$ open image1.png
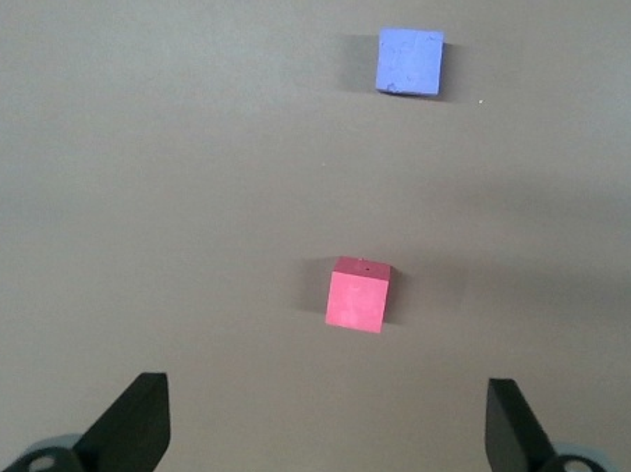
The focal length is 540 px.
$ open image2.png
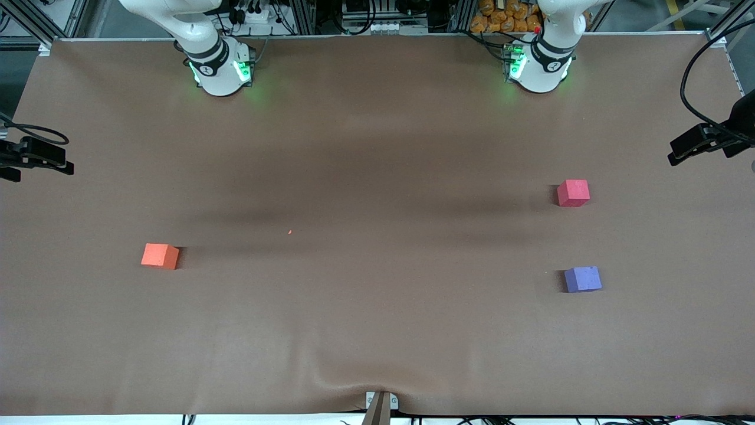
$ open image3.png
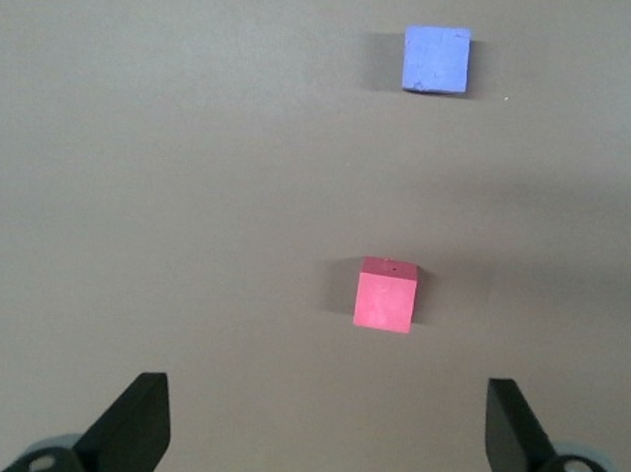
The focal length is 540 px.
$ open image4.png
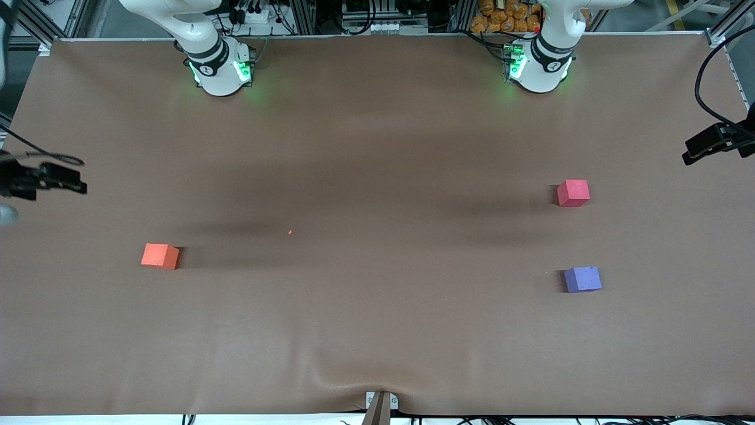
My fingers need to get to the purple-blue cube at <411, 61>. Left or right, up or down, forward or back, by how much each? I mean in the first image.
right 57 mm, up 169 mm, forward 376 mm
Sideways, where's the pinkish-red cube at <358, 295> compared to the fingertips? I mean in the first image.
right 6 mm
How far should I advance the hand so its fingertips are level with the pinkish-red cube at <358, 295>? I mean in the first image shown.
398 mm
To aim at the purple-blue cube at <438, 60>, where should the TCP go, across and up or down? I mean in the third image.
right 82 mm, up 169 mm
